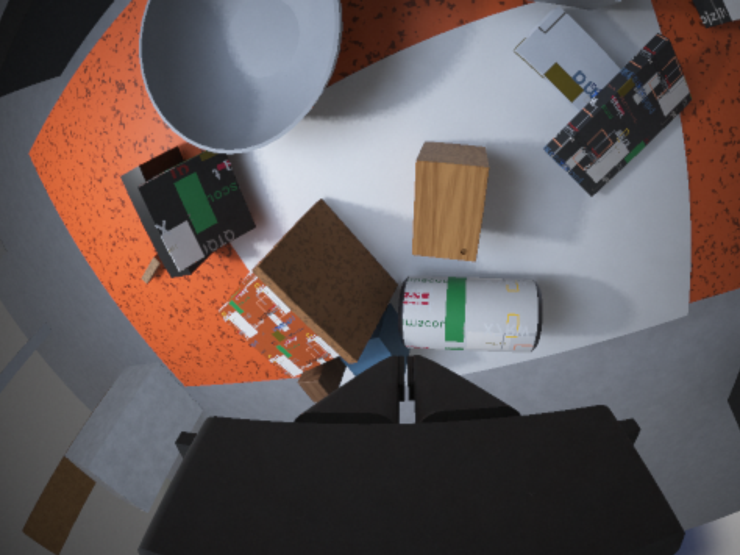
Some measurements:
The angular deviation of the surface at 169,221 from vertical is 41 degrees.
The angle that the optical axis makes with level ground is 52 degrees.
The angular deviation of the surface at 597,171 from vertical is 61 degrees.
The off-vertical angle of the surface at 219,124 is 31 degrees.
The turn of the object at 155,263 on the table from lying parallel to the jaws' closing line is 38 degrees.
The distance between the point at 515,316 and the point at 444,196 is 11.7 cm.
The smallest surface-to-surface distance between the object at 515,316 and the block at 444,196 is 3.7 cm.
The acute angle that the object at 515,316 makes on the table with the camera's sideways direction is 7 degrees.
